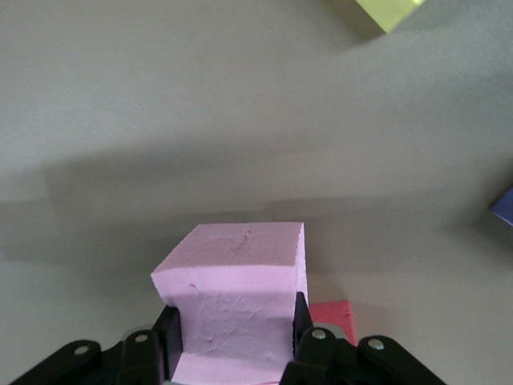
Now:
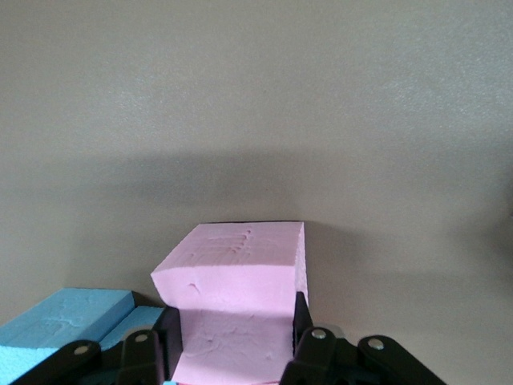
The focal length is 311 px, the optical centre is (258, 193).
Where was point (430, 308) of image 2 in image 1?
[438, 281]
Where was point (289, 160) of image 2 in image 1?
[322, 188]
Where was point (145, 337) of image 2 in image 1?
on the gripper
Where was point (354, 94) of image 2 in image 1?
[366, 135]
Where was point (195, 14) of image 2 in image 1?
[236, 87]
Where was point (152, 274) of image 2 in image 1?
moved
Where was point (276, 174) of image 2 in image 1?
[312, 199]
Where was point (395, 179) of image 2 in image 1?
[403, 192]
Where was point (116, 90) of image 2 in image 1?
[178, 149]
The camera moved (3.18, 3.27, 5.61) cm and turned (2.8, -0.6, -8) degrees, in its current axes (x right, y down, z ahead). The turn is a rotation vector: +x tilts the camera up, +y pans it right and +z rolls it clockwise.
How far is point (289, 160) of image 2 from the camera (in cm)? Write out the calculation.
In image 1: (322, 188)
Lens distortion: small
With the camera's turn undone = (322, 188) rotated by (-2.8, 0.6, 8) degrees = (324, 212)
Shift in y = 212 - 160 = 52 px
Pixels from centre = 212 - 193 = 19 px
Depth = (focal length × move down - pixels from centre × move ahead) / shift = (311 × 3.27 - 19 × 5.61) / 52 = (1016.97 - 106.59) / 52 = 910.38 / 52 = 17.5 cm
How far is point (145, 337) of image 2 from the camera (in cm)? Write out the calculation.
In image 1: it moves with the camera, so can't triangulate
Estimated depth ≈ 11.4 cm
